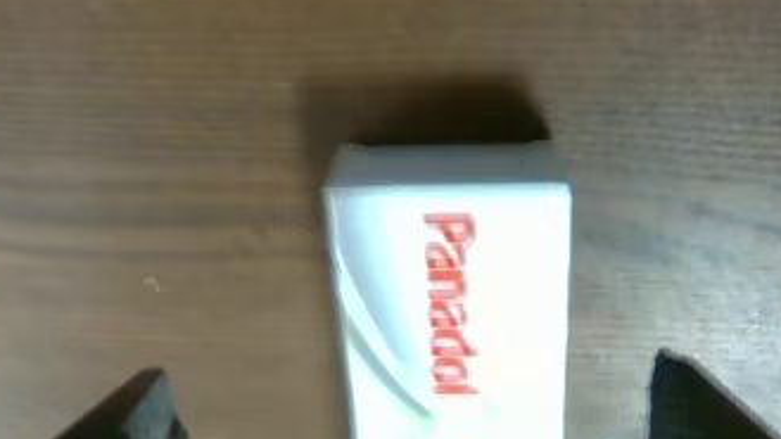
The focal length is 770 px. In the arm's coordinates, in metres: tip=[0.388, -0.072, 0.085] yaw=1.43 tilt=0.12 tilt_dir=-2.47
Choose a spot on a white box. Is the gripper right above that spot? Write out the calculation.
White box: at (447, 214)
Going straight down, the gripper lands at: (410, 178)
Error right in the image ≈ 0.007 m
Error up in the image ≈ -0.006 m
Image right, in the arm's axes = (cos(yaw), sin(yaw)) = (cos(1.43), sin(1.43)) = (0.140, 0.990)
Image up, in the arm's axes = (-sin(yaw), cos(yaw)) = (-0.990, 0.140)
Move = error right * image right + error up * image up = 0.007 * (0.140, 0.990) + (-0.006) * (-0.990, 0.140) = (0.007, 0.006) m
Target = tip + move = (0.388, -0.072) + (0.007, 0.006) = (0.395, -0.066) m
Distance to move = sqrt(0.007^2 + 0.006^2) = 0.009 m
Lined up (within 0.02 m)? 0.009 < 0.02, so yes
